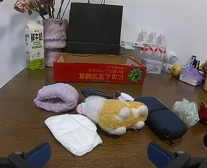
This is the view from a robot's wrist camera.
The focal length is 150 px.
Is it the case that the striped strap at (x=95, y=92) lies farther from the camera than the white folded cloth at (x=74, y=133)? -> Yes.
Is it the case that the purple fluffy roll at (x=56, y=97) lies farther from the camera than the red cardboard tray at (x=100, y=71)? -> No.
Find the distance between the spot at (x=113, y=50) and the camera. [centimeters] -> Maybe 72.2 cm.
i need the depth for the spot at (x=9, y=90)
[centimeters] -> Roughly 41.6 cm from the viewpoint.
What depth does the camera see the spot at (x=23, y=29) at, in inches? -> It's about 28.4 in away.
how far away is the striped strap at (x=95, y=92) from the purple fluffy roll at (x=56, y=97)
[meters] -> My estimate is 0.090 m.
